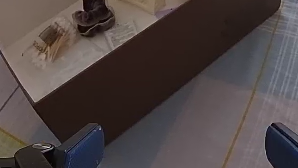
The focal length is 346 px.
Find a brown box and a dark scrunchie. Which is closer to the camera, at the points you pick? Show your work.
Brown box: pixel (182, 44), depth ≈ 36.1 cm
Dark scrunchie: pixel (92, 13), depth ≈ 46.3 cm
Depths: 36.1 < 46.3
Answer: brown box
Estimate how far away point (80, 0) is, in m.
0.540
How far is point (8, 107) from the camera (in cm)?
41.4
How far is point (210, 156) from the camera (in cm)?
34.8
